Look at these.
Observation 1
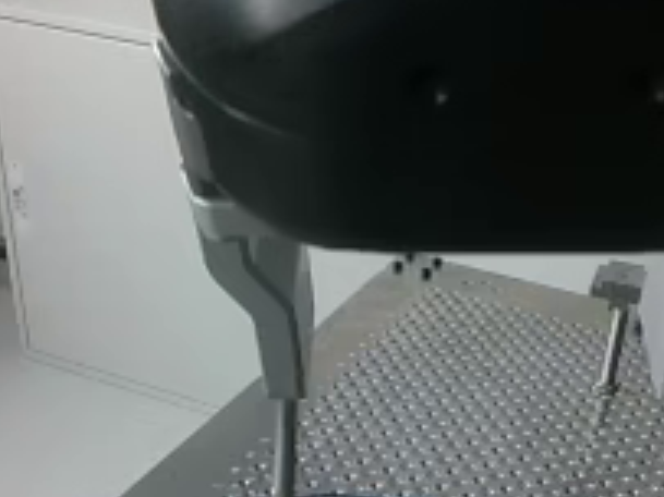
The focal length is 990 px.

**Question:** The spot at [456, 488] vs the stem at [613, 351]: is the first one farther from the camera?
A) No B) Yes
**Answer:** A) No

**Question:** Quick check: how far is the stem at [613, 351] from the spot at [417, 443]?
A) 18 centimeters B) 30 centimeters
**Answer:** A) 18 centimeters

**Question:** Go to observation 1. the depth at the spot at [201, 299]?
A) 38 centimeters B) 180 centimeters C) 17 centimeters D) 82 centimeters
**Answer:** B) 180 centimeters

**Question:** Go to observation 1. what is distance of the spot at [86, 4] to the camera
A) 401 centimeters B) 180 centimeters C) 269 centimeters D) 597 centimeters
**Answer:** B) 180 centimeters

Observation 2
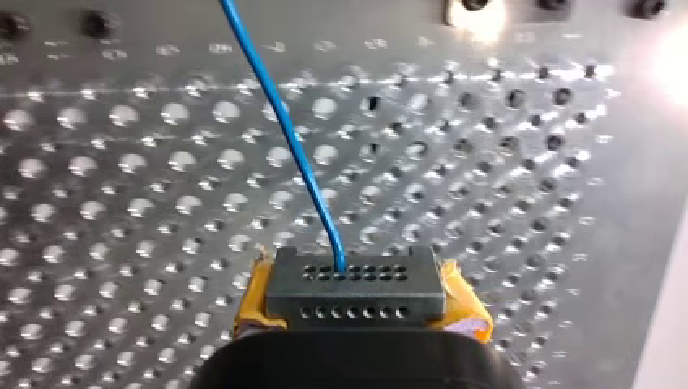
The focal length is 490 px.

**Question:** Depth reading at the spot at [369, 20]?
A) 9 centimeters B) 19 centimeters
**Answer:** B) 19 centimeters

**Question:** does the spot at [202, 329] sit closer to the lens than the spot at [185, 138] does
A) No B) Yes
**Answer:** A) No

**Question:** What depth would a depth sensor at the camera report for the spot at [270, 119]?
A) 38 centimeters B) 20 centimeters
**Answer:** B) 20 centimeters

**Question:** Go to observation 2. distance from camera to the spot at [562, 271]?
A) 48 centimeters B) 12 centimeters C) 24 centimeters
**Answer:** C) 24 centimeters

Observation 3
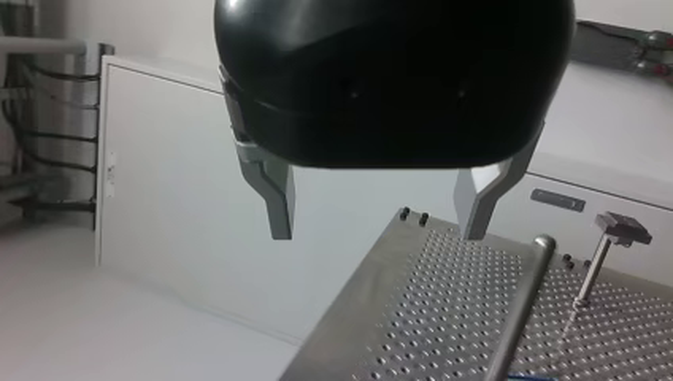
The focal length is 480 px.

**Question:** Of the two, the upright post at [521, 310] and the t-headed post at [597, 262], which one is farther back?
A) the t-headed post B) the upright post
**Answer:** A) the t-headed post

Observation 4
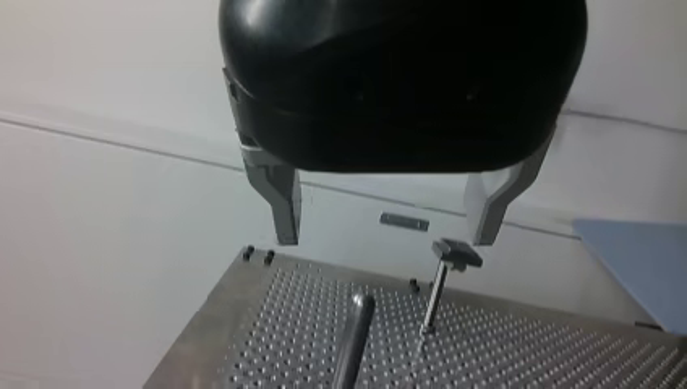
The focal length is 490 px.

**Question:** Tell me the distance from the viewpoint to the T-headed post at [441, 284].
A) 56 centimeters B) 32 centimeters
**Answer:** A) 56 centimeters

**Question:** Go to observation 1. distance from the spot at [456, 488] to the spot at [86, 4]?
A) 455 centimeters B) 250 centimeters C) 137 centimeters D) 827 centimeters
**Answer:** C) 137 centimeters

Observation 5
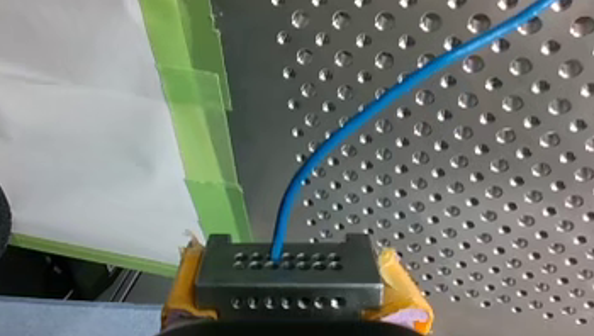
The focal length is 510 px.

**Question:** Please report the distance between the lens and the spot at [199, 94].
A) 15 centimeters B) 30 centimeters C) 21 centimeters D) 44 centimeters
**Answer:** B) 30 centimeters

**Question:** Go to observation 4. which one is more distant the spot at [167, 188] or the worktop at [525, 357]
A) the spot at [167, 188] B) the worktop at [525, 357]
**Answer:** A) the spot at [167, 188]

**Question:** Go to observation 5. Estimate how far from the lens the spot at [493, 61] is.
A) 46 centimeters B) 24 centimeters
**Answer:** B) 24 centimeters

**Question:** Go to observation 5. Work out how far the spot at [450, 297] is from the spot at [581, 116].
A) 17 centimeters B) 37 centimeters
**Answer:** A) 17 centimeters

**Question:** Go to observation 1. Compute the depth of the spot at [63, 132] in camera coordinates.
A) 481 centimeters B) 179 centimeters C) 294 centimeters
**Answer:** B) 179 centimeters

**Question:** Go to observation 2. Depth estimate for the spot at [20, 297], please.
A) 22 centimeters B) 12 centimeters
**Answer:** A) 22 centimeters

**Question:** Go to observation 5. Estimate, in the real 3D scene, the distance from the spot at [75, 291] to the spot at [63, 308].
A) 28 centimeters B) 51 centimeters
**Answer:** B) 51 centimeters

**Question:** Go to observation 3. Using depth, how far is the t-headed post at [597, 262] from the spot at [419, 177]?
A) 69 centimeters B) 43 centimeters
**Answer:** A) 69 centimeters

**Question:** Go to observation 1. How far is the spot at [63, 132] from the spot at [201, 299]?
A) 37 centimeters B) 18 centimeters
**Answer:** A) 37 centimeters

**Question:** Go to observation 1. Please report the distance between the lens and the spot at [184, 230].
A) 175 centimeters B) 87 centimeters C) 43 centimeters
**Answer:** A) 175 centimeters

